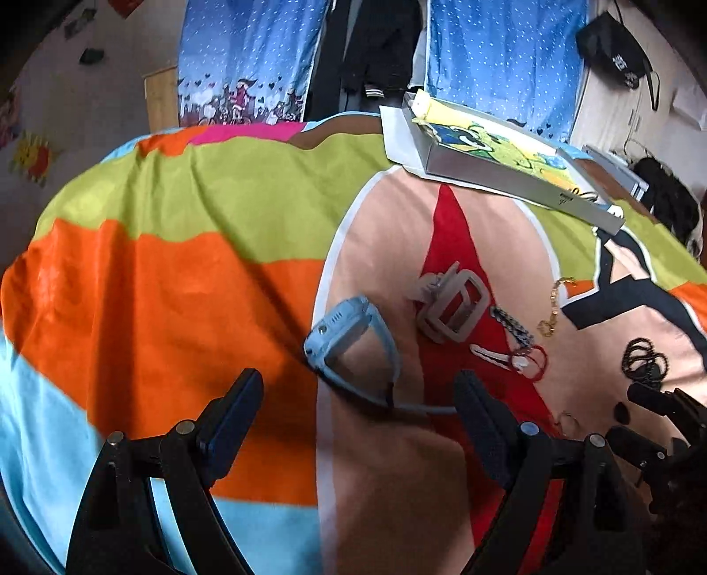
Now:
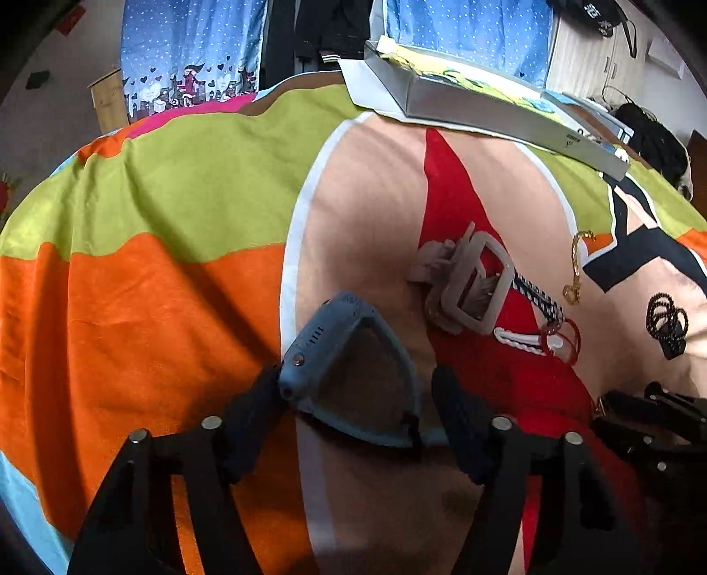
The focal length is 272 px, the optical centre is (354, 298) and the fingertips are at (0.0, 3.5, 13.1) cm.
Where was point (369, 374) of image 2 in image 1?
[366, 353]
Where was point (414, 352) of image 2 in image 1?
[401, 346]
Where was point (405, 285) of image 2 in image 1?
[405, 301]
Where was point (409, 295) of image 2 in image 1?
[407, 308]
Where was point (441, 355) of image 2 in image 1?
[424, 354]
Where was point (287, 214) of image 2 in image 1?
[328, 239]
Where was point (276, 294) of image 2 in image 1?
[314, 294]
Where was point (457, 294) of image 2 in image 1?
[440, 311]
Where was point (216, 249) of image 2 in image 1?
[270, 254]
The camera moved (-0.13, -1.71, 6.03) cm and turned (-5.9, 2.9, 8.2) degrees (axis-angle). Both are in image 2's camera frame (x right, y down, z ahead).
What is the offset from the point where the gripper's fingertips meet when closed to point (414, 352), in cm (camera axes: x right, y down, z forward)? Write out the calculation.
Match in image 1: (401, 346)
Lens distortion: small
Corrected for the turn = (401, 346) rotated by (5.9, -2.9, -8.2) degrees = (391, 311)
Disparity in y = 311 − 352 = -41 px
Pixels from centre = 311 − 298 = 13 px
Depth = (focal length × move down − pixels from centre × move ahead) ÷ disparity = (272 × (-1.71) − 13 × 6.03) ÷ (-41) = (-465.12 − 78.39) ÷ (-41) = -543.51 ÷ (-41) = 13.3 cm
Right of the camera = (x − centre x) × depth ÷ focal length = (414 − 354) × 13.3 ÷ 272 = 2.9 cm
Down from the camera = (y − centre y) × depth ÷ focal length = (352 − 298) × 13.3 ÷ 272 = 2.6 cm
From the fingertips = (right, down, depth) − fingertips = (2.9, 2.6, 13.3) − (0.0, 3.5, 13.1) = (2.9, -0.9, 0.2) cm
Would the fingertips close on that exact spot? maybe
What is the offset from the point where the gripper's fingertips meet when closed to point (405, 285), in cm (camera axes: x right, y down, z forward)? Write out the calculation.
Match in image 1: (405, 301)
Lens distortion: small
Corrected for the turn = (405, 301) rotated by (5.9, -2.9, -8.2) degrees = (389, 267)
Disparity in y = 267 − 285 = -18 px
Pixels from centre = 267 − 298 = -31 px
Depth = (focal length × move down − pixels from centre × move ahead) ÷ disparity = (272 × (-1.71) − (-31) × 6.03) ÷ (-18) = (-465.12 − (-186.93)) ÷ (-18) = -278.19 ÷ (-18) = 15.5 cm
Right of the camera = (x − centre x) × depth ÷ focal length = (405 − 354) × 15.5 ÷ 272 = 2.9 cm
Down from the camera = (y − centre y) × depth ÷ focal length = (285 − 298) × 15.5 ÷ 272 = -0.7 cm
From the fingertips = (right, down, depth) − fingertips = (2.9, -0.7, 15.5) − (0.0, 3.5, 13.1) = (2.9, -4.2, 2.4) cm
Would the fingertips close on that exact spot? no
